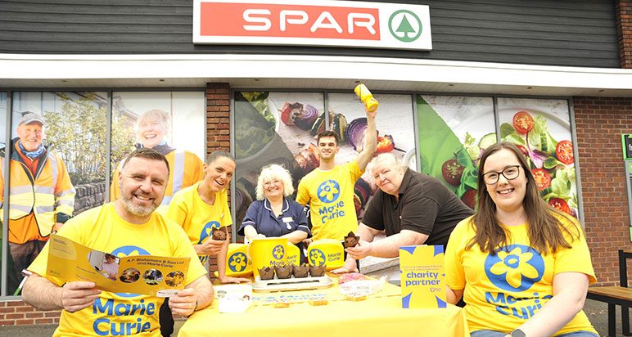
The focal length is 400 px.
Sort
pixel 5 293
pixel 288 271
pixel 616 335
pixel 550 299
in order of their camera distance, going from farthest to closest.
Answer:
pixel 5 293
pixel 616 335
pixel 288 271
pixel 550 299

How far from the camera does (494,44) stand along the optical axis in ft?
21.7

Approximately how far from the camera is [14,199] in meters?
5.38

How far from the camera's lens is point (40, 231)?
537cm

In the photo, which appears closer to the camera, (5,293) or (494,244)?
(494,244)

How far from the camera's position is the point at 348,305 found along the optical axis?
5.80 feet

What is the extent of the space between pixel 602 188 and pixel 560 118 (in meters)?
1.35

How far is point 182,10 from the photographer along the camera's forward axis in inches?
232

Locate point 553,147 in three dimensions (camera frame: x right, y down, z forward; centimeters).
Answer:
(390, -34, 664)

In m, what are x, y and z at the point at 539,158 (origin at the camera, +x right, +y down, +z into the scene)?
(3.65, -0.17, 6.60)

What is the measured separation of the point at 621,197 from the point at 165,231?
747 cm

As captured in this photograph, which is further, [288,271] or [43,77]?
[43,77]

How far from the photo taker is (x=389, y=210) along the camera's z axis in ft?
9.91

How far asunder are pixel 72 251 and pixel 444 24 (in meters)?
6.40

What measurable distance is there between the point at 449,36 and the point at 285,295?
5.76m

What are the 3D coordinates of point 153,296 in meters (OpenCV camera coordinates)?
(-0.69, 0.55, 1.73)

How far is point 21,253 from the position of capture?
533 cm

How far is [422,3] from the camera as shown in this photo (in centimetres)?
645

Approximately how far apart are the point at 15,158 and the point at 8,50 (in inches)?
60.1

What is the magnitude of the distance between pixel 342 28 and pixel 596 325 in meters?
5.00

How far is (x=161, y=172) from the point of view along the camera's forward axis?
6.47 ft

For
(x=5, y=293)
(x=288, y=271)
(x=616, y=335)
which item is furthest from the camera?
(x=5, y=293)

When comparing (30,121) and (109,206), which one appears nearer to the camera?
(109,206)
